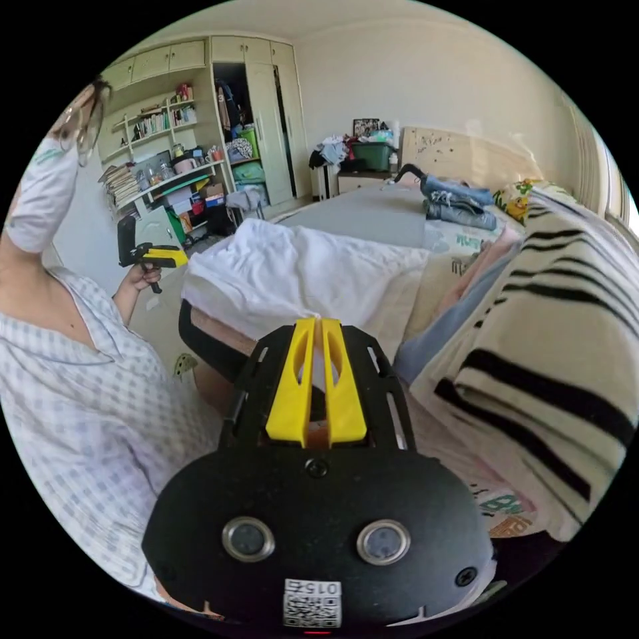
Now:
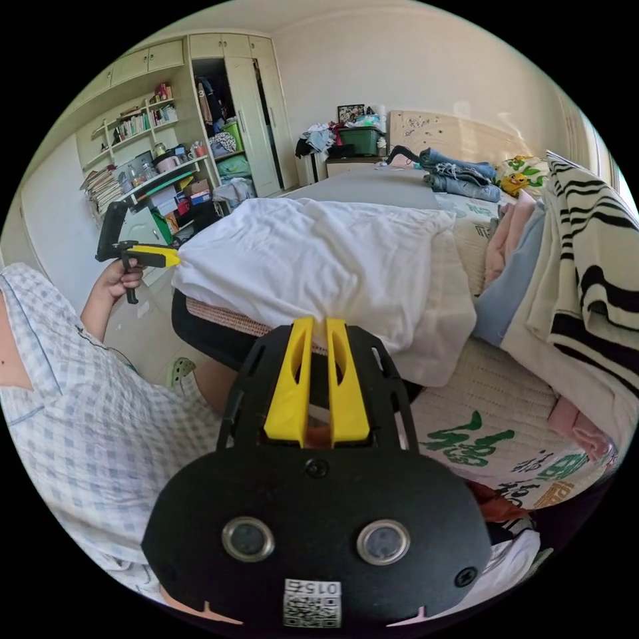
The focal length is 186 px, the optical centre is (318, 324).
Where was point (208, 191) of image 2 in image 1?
[222, 195]
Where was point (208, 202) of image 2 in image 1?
[222, 206]
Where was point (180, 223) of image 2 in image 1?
[194, 223]
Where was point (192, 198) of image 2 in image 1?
[206, 200]
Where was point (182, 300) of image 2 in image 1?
[188, 309]
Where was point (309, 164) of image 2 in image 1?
[321, 175]
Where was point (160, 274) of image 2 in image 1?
[170, 271]
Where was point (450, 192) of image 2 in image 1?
[444, 220]
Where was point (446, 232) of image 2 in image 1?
[412, 272]
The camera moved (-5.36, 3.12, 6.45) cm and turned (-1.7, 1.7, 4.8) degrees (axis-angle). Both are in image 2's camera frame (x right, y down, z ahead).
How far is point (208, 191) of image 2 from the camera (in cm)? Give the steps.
Match in image 1: (222, 195)
Lens distortion: too large to triangulate
Estimated depth ~ 145.9 cm
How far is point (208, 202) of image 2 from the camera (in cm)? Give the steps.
Match in image 1: (222, 206)
Lens distortion: too large to triangulate
Estimated depth ~ 149.6 cm
